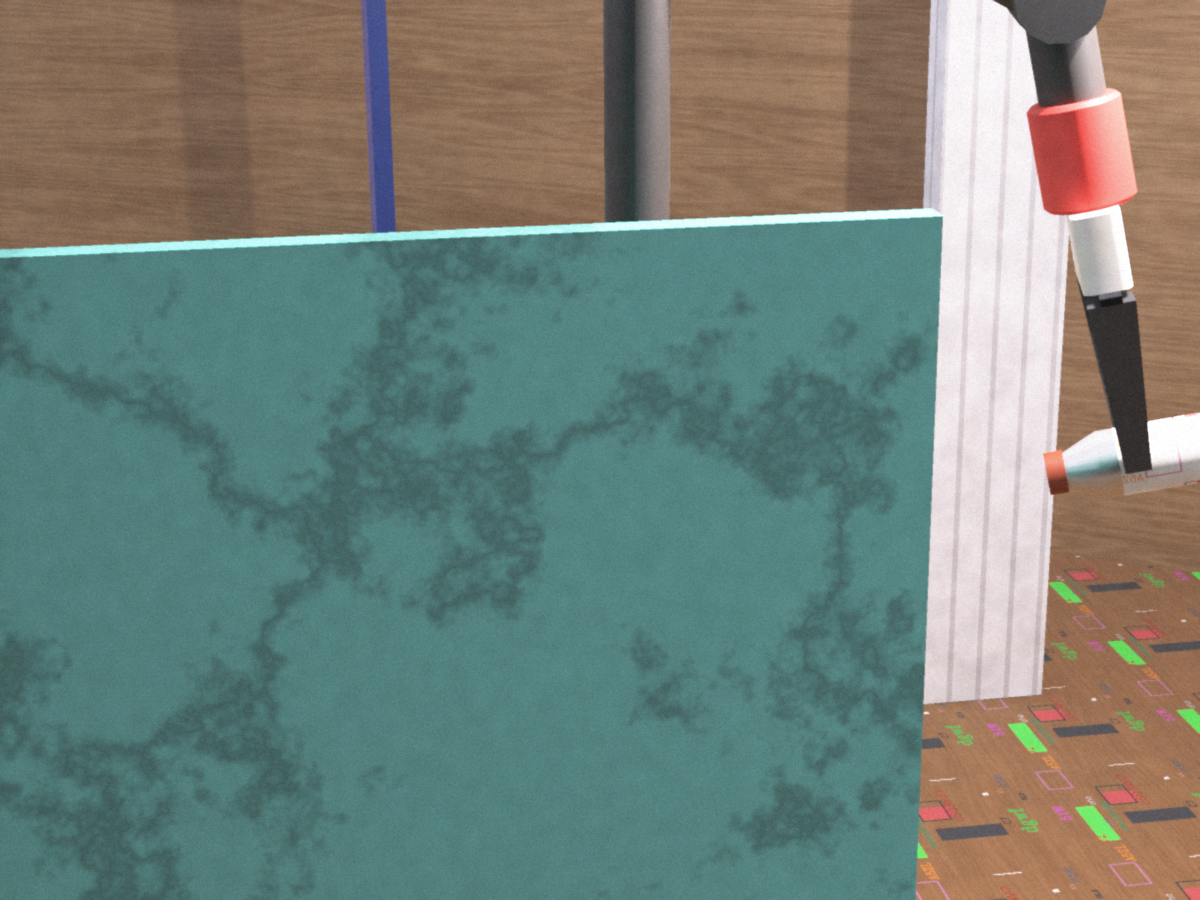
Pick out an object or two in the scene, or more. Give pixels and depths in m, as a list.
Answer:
- bottle [1106, 465]: 1.389 m

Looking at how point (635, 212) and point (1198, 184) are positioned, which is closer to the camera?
point (635, 212)

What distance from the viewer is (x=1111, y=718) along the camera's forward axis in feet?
11.661

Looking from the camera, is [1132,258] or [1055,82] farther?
[1132,258]

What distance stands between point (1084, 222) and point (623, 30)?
32.6cm

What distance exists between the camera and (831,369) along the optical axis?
1.123 metres

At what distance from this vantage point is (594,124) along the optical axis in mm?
4470

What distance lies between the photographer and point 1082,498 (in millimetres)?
4267

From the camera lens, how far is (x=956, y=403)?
11.304 feet

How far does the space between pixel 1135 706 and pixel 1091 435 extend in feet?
7.620

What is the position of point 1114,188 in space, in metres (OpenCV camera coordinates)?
(0.338, -0.172, 1.330)

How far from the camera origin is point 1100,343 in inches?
52.75

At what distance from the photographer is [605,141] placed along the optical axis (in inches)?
53.67

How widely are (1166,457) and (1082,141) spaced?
226 millimetres

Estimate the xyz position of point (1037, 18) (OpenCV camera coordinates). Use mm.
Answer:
(281, -277, 1301)

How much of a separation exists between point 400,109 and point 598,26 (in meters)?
0.539

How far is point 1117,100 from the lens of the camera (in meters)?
1.326

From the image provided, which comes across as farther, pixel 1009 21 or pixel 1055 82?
pixel 1009 21
